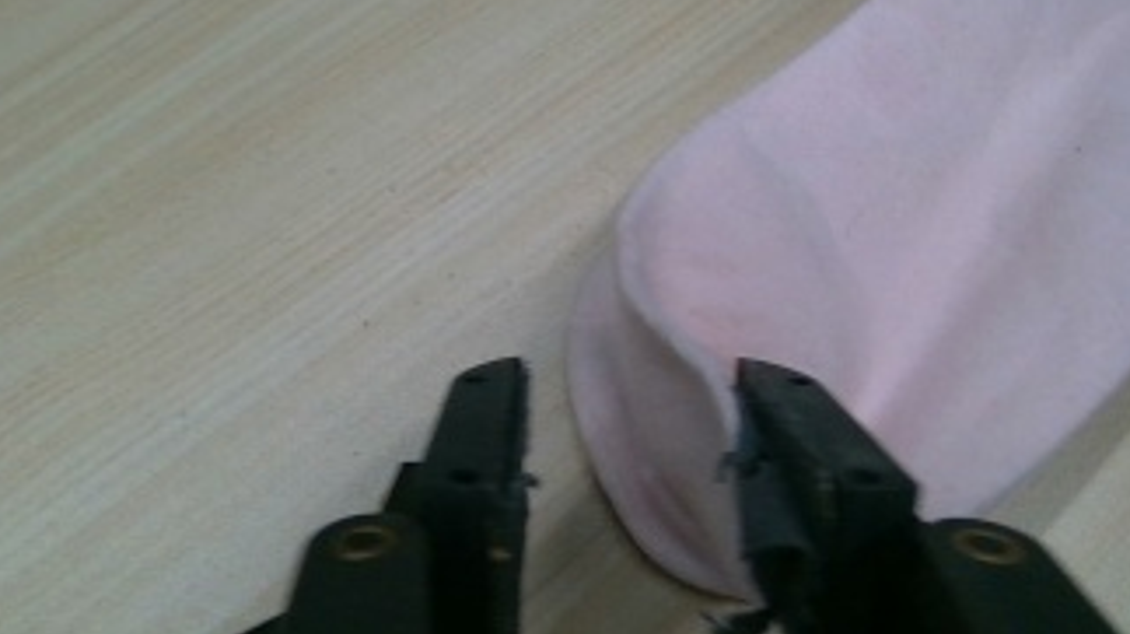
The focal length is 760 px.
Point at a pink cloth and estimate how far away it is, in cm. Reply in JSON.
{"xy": [935, 225], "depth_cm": 11.8}
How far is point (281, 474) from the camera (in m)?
0.126
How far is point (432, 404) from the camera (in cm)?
13.0
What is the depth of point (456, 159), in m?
0.148
